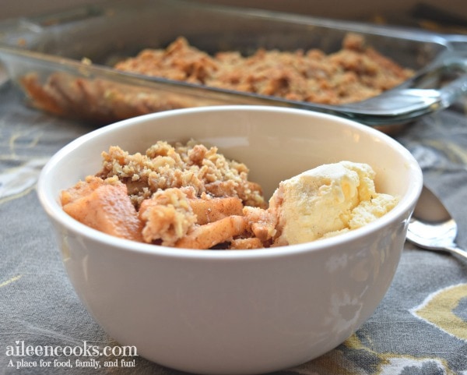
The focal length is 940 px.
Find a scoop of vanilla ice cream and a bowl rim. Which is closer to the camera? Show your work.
Scoop of vanilla ice cream: at (327, 203), depth ≈ 36.1 cm
Bowl rim: at (224, 254), depth ≈ 31.0 cm
Compare the depths: 31.0 < 36.1
Closer: bowl rim
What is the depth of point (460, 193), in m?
0.52
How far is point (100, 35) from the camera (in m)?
0.72
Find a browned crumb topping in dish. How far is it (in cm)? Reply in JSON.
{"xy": [278, 71], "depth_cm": 61.7}
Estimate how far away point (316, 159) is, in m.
0.42
